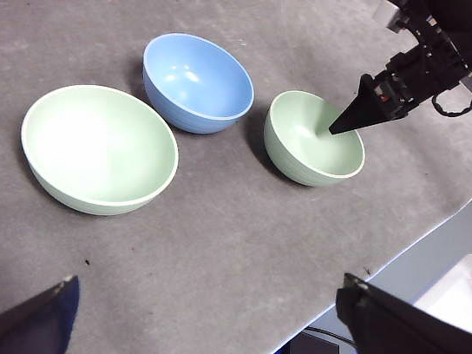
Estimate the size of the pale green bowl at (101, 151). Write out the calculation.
Real size ≈ 13.5 cm
Edges: (45, 95), (150, 200)
Size in pixels = √((150 − 45)² + (200 − 95)²) = 148 px
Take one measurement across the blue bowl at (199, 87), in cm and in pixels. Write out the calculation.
Real size ≈ 13.5 cm
Edges: (151, 40), (234, 122)
Size in pixels = √((234 − 151)² + (122 − 40)²) = 117 px
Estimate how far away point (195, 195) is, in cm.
43.8
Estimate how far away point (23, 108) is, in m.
0.41
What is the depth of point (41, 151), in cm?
35.7
